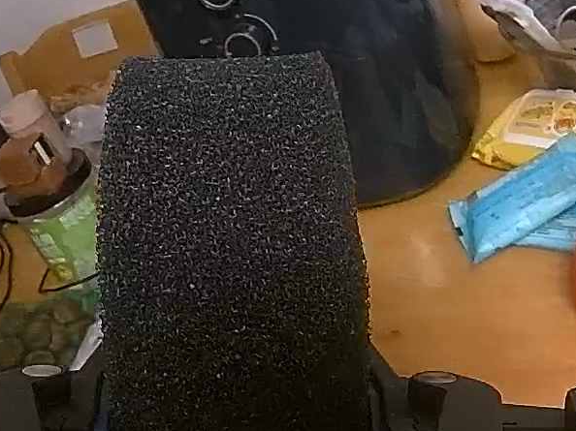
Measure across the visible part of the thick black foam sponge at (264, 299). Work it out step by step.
True size: about 3.9 cm
Edges: (101, 303), (368, 297)
Size in the image = sqrt((368 - 101)^2 + (303 - 297)^2) = 267 px
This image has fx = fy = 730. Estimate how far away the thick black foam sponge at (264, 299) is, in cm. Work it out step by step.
Distance from the camera = focal length * true size / size in the image = 730 * 3.9 / 267 = 10.7 cm
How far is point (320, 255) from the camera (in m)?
0.103
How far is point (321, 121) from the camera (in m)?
0.114
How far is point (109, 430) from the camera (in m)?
0.104
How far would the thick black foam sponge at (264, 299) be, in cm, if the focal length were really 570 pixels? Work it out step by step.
Distance from the camera = focal length * true size / size in the image = 570 * 3.9 / 267 = 8.3 cm
